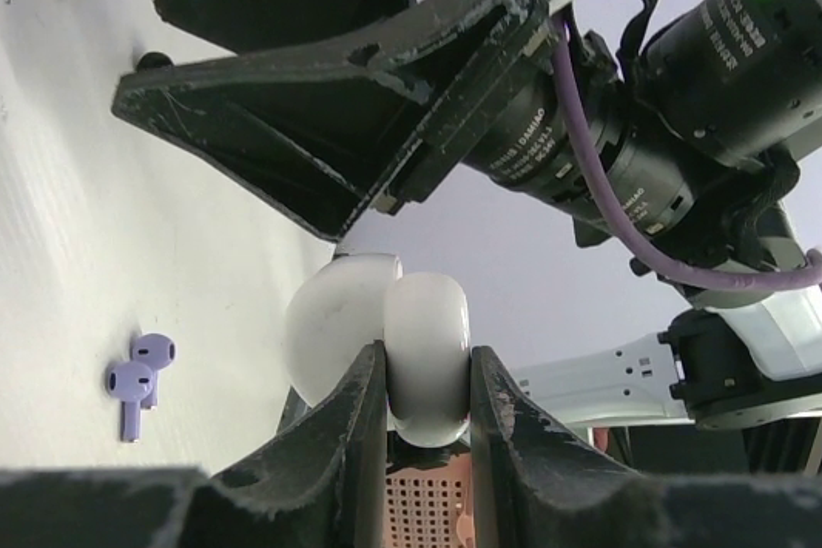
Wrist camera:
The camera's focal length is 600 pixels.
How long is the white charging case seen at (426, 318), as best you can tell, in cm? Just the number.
4.0
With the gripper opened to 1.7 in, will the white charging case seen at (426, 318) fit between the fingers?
yes
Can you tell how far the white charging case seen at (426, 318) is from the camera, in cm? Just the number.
13.3
